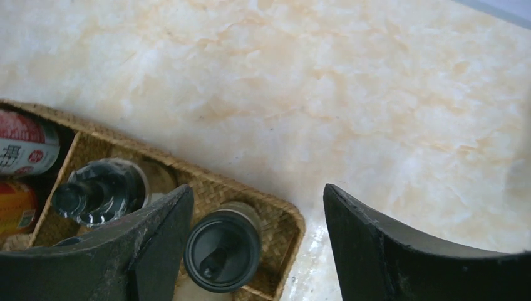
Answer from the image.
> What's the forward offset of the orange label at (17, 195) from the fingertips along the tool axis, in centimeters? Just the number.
5.8
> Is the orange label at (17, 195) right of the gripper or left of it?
left
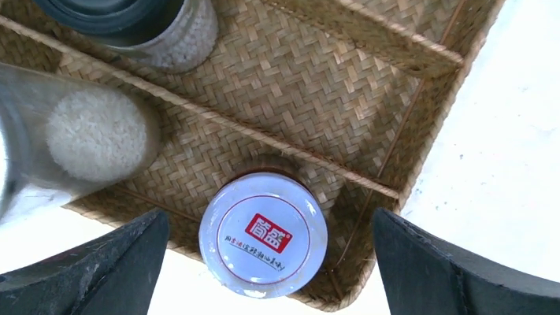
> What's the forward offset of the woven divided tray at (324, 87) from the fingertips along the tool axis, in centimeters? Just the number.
12.5
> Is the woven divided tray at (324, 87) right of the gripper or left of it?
right
